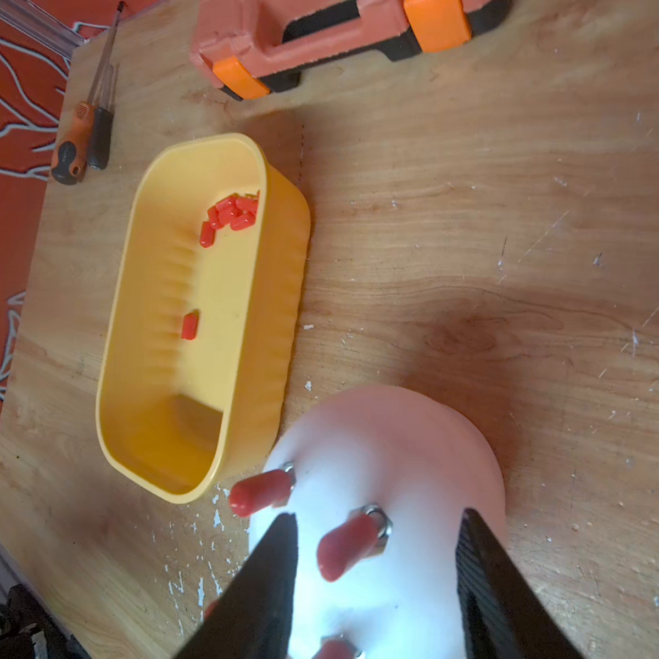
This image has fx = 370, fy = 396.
fingertip-to-red screw protection sleeve at [347, 545] lateral offset	1.0 centimetres left
jaw tip to the bases at [380, 522] distance	3.3 centimetres
the red screw protection sleeve at [347, 545] depth (from camera)	11.0 centimetres
